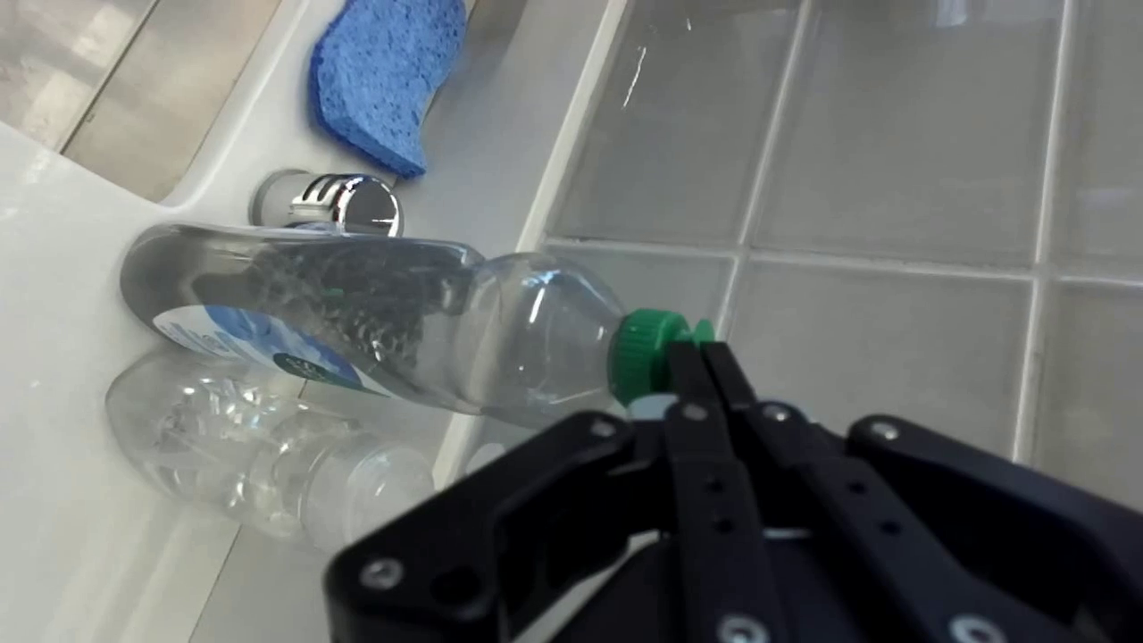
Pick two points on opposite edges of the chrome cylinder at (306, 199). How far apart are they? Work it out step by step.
Real span: about 6.5 cm
Endpoints: (255, 196), (400, 207)
Span in the image = sqrt((400 - 255)^2 + (207 - 196)^2) = 145 px
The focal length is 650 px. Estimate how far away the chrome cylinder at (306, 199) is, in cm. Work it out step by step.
Distance = focal length * real span / span in the image = 650 * 6.5 / 145 = 29.1 cm
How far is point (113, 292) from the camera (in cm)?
25.7
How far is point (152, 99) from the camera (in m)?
0.358
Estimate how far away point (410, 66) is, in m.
0.350
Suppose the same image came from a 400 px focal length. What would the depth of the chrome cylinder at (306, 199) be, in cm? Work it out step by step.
Distance = focal length * real span / span in the image = 400 * 6.5 / 145 = 17.9 cm
